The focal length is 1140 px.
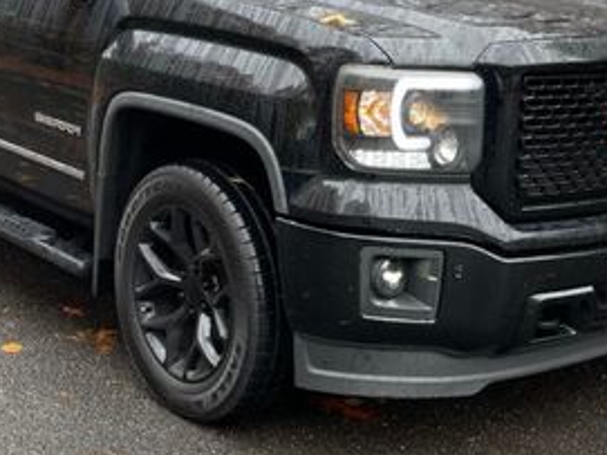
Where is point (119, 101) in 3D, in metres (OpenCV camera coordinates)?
(-0.63, -0.43, 3.87)

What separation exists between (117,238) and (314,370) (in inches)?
40.5

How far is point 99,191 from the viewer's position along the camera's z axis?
4.08 metres

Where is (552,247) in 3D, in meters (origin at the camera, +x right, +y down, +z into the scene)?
(0.69, 0.05, 3.22)

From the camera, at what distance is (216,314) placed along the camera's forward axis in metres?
3.74

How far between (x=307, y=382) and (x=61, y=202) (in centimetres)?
155

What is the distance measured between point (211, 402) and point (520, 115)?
1.36 metres

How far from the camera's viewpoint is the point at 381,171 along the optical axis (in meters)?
3.19

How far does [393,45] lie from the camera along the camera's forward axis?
316 cm

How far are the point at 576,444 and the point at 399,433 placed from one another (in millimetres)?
564

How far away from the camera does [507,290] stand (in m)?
3.14

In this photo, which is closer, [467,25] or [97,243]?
[467,25]

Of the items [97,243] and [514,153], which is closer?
[514,153]

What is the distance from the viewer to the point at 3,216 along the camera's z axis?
4.82m

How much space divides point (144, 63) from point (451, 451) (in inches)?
63.4

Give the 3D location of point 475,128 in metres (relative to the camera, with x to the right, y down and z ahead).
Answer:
(0.48, -0.27, 3.17)

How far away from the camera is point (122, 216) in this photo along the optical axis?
4.03 metres

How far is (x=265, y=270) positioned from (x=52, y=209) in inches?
56.1

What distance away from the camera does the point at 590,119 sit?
10.9 feet

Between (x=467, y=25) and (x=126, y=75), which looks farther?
(x=126, y=75)

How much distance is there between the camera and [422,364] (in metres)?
3.27
